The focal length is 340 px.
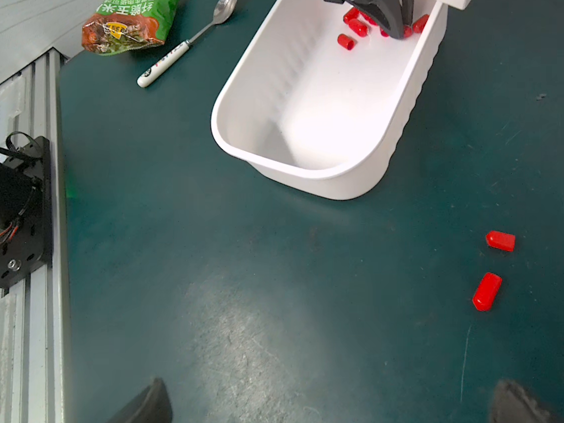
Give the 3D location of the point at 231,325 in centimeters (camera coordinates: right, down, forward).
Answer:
(-4.2, 9.2, 30.0)

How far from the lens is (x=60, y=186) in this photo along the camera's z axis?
1.573 feet

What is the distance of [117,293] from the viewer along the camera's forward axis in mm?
366

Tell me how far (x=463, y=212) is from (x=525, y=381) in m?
0.12

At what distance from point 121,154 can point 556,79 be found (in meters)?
0.49

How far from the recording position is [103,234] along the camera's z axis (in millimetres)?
411

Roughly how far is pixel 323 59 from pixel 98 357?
0.37m

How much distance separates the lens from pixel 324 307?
273 mm

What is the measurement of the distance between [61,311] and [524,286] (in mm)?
436

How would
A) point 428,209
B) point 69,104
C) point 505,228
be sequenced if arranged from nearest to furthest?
point 505,228
point 428,209
point 69,104

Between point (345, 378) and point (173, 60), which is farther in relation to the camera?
point (173, 60)

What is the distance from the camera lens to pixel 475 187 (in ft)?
0.86

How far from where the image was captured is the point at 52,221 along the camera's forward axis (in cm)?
45.0

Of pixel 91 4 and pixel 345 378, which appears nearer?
pixel 345 378

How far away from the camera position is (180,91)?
473mm

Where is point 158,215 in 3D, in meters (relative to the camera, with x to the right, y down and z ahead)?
(-0.132, 0.004, 0.390)

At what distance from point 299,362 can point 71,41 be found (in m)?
0.68

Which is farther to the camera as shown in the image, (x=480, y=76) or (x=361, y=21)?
(x=361, y=21)

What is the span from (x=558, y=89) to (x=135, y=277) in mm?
434

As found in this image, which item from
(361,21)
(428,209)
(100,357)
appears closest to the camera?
(428,209)

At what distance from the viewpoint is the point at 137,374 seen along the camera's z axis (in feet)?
1.04

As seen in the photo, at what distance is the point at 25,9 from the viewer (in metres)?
0.60

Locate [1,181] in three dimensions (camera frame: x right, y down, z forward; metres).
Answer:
(-0.319, -0.032, 0.434)
